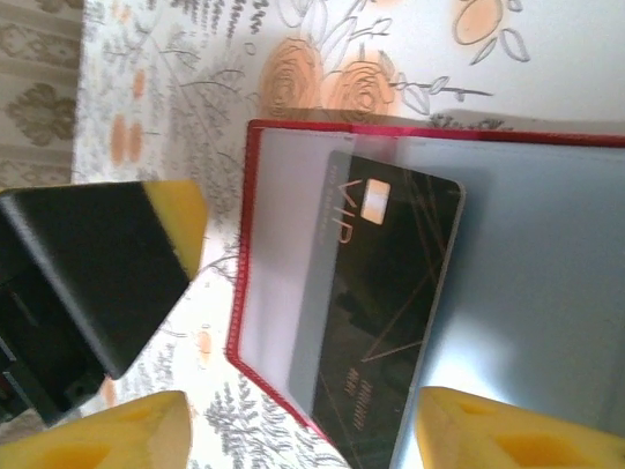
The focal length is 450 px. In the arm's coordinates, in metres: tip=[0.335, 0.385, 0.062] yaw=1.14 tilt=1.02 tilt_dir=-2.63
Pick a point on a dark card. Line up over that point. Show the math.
Dark card: at (388, 217)
Spot straight below the gripper: (432, 377)
Error right in the image ~ -0.010 m
Error up in the image ~ 0.044 m
Image right, in the arm's axes = (cos(yaw), sin(yaw)) = (cos(1.14), sin(1.14)) = (0.418, 0.909)
Image up, in the arm's axes = (-sin(yaw), cos(yaw)) = (-0.909, 0.418)
Move = error right * image right + error up * image up = -0.010 * (0.418, 0.909) + 0.044 * (-0.909, 0.418) = (-0.044, 0.009) m
New position = tip + move = (0.335, 0.385) + (-0.044, 0.009) = (0.291, 0.394) m
Distance to move = sqrt((-0.044)**2 + 0.009**2) = 0.045 m
Lined up before the move (within 0.02 m)? 0.045 >= 0.02, so no
